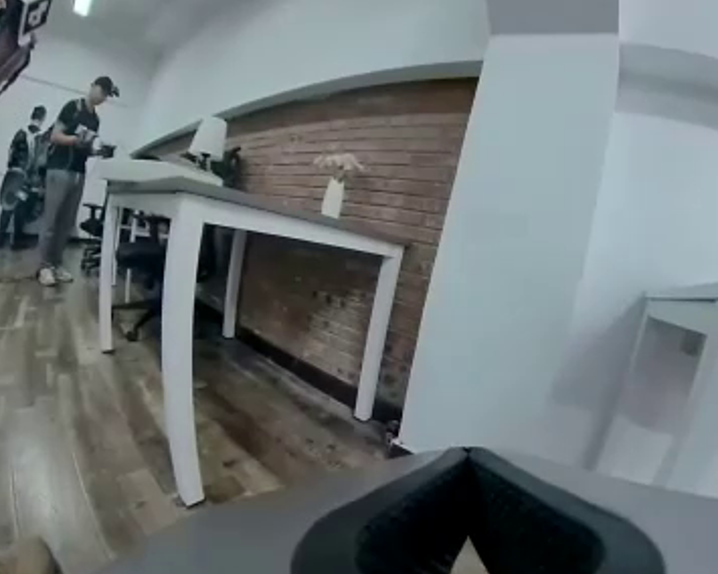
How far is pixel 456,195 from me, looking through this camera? I'd say 0.827 m.
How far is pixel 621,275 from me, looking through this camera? I'd say 0.649 m.
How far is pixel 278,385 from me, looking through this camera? I'd say 1.462 m.
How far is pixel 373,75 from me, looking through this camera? I'd say 1.201 m.
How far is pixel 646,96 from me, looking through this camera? I'd say 0.587 m.
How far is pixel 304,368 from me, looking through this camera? I'd say 1.535 m.
